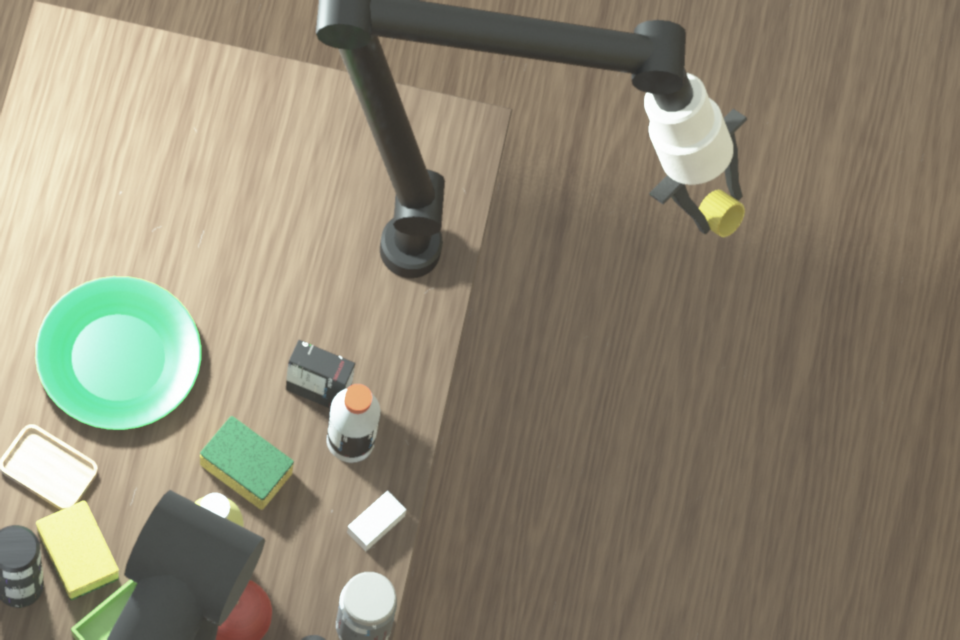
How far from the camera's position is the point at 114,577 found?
3.450 m

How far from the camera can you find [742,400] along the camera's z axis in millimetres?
4462

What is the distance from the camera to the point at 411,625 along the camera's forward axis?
4.290 meters

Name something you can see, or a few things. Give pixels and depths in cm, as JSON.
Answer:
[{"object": "jar", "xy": [366, 608], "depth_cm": 336.5}, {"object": "box", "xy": [376, 521], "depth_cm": 349.5}]

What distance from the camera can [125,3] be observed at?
4.605m

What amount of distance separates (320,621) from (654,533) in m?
0.997

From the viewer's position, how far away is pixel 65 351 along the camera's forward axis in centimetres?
355.2

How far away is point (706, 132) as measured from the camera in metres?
3.329

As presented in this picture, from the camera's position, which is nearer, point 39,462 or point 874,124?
point 39,462

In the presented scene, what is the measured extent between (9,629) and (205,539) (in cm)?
67.5

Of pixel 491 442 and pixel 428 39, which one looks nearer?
pixel 428 39

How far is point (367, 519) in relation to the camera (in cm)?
349.4

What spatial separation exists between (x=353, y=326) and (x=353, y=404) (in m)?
0.199

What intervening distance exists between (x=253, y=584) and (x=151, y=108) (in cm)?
61.2

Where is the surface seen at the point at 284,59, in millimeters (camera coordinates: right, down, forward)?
(-231, -307, 3725)

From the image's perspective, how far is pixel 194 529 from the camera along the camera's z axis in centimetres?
283.0

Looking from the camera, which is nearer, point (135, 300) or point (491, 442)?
point (135, 300)

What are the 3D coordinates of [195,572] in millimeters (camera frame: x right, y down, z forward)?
(-254, 225, 2821)
